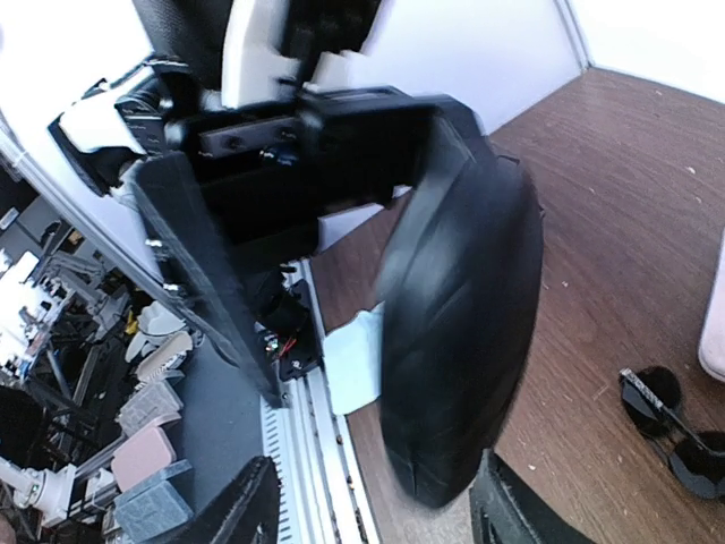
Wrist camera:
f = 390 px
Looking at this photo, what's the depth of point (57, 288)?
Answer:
319.6 cm
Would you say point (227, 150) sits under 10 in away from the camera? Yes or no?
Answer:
Yes
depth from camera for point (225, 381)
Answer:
59.7 cm
